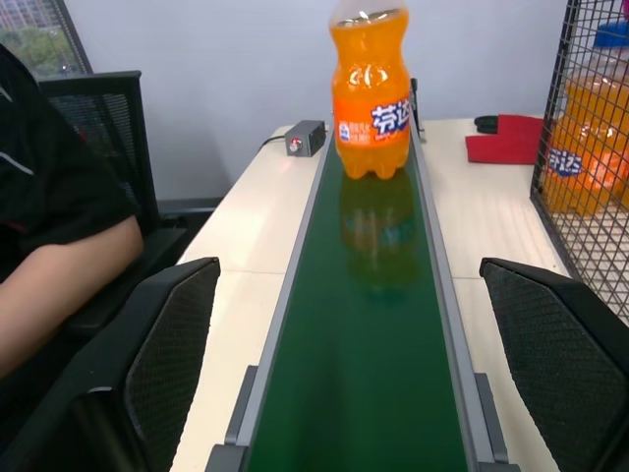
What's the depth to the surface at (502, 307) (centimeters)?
9.2 cm

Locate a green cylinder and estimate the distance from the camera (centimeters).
I can't answer that: there isn't a green cylinder in the photo.

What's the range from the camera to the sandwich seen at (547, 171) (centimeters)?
The camera can't see the sandwich from here.

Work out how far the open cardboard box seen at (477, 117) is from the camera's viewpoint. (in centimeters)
I can't see the open cardboard box here.

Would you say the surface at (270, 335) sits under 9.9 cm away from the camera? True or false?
false

